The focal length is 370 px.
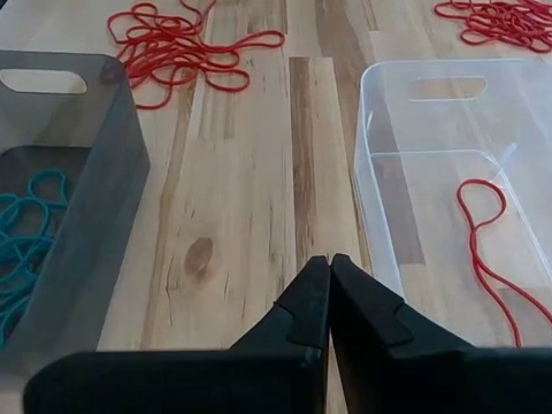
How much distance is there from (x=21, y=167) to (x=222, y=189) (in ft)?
0.51

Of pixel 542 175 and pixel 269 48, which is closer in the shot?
pixel 542 175

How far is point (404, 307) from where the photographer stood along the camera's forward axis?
0.07 m

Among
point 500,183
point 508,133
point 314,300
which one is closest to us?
point 314,300

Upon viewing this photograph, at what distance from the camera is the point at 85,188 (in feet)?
0.64

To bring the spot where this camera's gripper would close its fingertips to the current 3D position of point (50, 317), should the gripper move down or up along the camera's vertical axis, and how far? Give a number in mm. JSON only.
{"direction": "down", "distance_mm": 31}

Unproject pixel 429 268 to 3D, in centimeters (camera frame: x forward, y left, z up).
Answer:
(24.5, -10.3, -4.1)

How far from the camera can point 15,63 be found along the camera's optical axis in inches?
9.89

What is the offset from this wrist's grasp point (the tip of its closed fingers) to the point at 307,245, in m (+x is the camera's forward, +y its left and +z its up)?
(0.148, -0.005, -0.008)

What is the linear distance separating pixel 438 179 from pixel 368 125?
0.08 metres

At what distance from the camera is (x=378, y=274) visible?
0.24 m

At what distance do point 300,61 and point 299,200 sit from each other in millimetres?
168

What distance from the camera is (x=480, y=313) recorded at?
0.745ft

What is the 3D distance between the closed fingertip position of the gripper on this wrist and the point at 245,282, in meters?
0.14

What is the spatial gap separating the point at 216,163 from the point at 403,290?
0.548 ft

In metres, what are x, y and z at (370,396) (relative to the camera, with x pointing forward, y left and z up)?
(0.064, -0.017, -0.033)

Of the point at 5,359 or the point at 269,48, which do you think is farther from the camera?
the point at 269,48

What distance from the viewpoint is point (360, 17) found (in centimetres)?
41.4

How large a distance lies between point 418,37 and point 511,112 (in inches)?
5.16

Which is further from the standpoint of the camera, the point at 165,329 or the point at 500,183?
the point at 500,183

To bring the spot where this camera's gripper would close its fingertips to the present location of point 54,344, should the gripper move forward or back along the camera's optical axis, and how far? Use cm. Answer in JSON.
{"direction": "forward", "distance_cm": 7.1}

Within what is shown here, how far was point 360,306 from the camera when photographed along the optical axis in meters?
0.07

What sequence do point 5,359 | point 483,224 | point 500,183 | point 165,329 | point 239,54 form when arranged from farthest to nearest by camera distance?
point 239,54, point 500,183, point 483,224, point 165,329, point 5,359

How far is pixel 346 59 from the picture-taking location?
371 millimetres

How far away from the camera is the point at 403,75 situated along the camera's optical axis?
329 mm

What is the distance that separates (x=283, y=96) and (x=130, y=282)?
205 millimetres

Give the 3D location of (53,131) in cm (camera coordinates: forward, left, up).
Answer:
(29.5, 17.1, 5.8)
